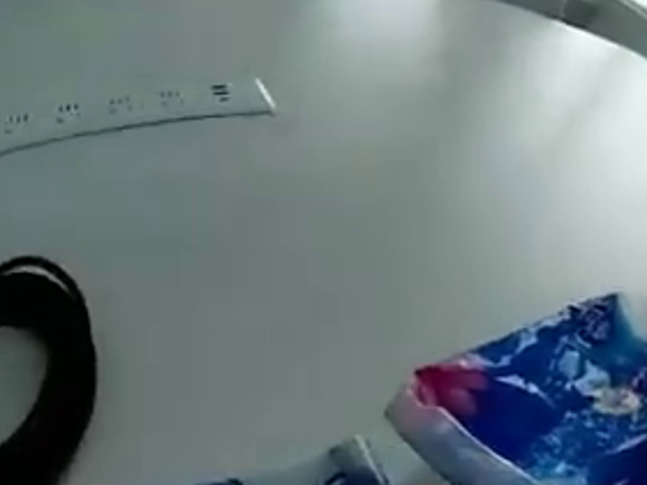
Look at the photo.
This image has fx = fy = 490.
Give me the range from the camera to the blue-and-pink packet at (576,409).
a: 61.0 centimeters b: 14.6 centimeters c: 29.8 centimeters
b

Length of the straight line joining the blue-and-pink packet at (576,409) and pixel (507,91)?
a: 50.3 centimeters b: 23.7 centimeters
a

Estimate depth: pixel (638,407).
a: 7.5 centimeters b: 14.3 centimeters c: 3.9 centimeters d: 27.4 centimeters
b

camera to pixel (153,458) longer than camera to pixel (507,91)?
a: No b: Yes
a

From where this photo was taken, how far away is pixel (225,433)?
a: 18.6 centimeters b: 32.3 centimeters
a

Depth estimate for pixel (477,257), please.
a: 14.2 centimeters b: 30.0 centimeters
b

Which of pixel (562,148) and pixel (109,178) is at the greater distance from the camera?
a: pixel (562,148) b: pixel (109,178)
a

